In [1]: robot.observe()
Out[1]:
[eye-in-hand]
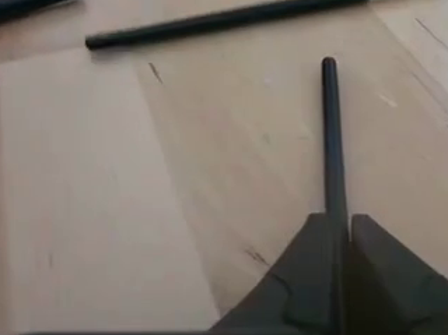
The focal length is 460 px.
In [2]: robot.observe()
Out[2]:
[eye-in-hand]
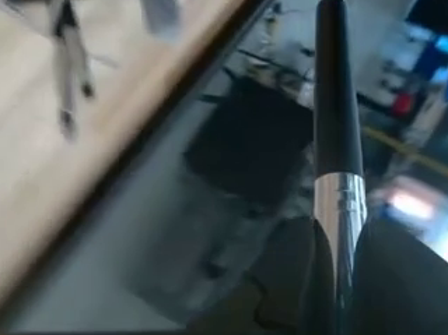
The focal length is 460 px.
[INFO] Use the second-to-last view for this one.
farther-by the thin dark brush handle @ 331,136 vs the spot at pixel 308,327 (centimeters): 7
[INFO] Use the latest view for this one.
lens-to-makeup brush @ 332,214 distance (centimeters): 10
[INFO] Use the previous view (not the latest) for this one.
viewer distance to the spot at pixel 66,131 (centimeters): 14
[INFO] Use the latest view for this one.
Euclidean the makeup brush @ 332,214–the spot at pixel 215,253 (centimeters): 247
